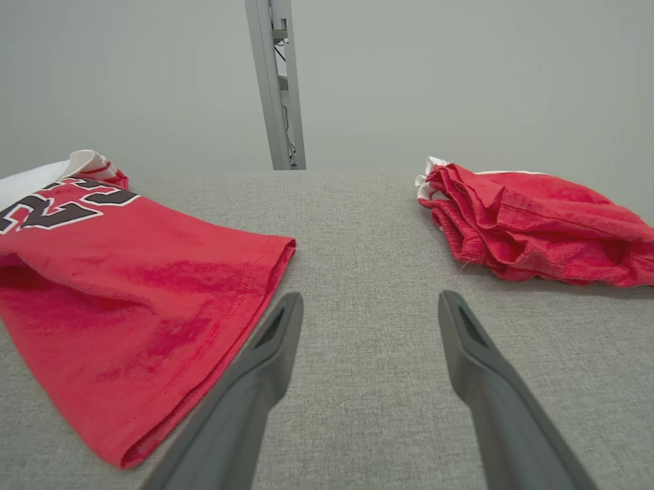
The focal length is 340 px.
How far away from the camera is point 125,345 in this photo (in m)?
0.17

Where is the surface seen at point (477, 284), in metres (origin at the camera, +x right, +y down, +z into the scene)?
(0.098, 0.026, 0.211)

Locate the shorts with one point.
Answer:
(543, 224)

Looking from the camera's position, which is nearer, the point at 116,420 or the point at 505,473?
the point at 505,473

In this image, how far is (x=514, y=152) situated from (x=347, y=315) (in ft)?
2.14

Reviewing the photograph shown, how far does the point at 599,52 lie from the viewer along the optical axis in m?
0.56

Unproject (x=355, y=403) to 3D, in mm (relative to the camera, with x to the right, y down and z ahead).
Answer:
(13, 74, 150)

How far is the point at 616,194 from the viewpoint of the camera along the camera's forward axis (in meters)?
0.70

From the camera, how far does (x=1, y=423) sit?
15.4 centimetres

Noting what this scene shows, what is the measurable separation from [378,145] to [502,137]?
0.25m

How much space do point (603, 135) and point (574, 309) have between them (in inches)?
26.12

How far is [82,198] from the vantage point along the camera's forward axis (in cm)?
26.7

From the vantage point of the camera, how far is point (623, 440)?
0.419 feet

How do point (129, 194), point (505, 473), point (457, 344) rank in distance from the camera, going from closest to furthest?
1. point (505, 473)
2. point (457, 344)
3. point (129, 194)

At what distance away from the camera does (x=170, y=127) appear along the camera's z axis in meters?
0.68

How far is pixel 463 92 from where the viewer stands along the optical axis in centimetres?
61.9

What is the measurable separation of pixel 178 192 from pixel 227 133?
36.9 centimetres

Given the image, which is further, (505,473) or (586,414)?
(586,414)
